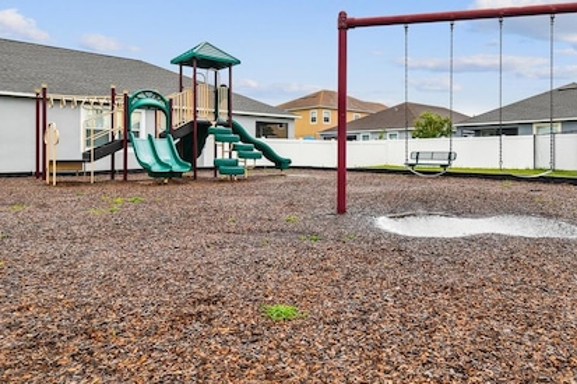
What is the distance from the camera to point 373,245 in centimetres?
566

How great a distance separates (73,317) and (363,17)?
6.39 meters

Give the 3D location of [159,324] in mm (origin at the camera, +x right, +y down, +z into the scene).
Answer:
(-814, 845, 3380)

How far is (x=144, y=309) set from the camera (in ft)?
12.1

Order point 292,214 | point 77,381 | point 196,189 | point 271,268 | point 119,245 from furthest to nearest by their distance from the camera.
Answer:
point 196,189
point 292,214
point 119,245
point 271,268
point 77,381

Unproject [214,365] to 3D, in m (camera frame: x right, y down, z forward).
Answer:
(-0.38, 0.91, 2.75)

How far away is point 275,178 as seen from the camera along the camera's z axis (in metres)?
16.5

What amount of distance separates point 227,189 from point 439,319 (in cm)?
962

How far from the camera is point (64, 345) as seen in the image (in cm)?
311

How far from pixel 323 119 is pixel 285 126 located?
2118 cm

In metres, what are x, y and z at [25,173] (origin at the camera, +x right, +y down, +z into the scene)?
(-8.55, -0.65, 17.27)

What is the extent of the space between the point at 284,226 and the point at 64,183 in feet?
31.4

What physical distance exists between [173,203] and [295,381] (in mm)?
7657

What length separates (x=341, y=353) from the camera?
2847 mm

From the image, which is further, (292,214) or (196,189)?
(196,189)

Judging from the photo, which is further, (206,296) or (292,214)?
(292,214)

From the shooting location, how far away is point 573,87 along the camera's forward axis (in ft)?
95.0

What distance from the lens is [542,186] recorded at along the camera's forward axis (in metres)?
12.6

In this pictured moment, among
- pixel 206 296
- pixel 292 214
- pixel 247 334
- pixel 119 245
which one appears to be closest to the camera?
pixel 247 334

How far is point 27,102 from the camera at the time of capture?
1724 cm

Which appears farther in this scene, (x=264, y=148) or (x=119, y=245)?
(x=264, y=148)

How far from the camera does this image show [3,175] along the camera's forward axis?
54.9 feet

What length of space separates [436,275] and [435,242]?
1.52m
